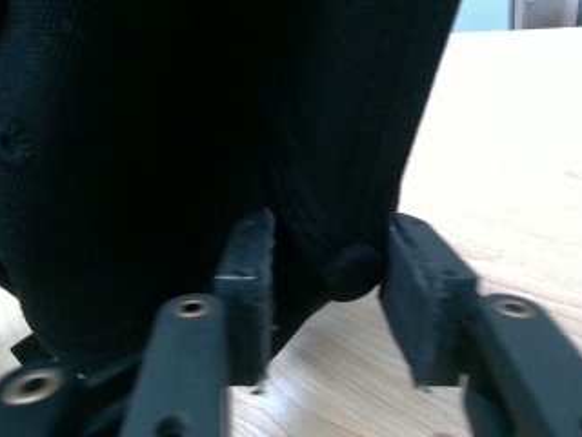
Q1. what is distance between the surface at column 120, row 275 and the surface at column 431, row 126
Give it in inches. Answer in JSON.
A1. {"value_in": 11.9}

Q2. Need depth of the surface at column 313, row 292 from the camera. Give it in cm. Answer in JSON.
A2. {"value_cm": 10.7}

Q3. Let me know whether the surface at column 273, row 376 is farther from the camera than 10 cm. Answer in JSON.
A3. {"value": true}

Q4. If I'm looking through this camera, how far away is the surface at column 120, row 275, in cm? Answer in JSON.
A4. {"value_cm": 11.5}

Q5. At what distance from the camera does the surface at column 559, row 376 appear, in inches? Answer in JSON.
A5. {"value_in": 2.1}

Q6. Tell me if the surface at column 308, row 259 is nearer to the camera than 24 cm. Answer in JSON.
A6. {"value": true}

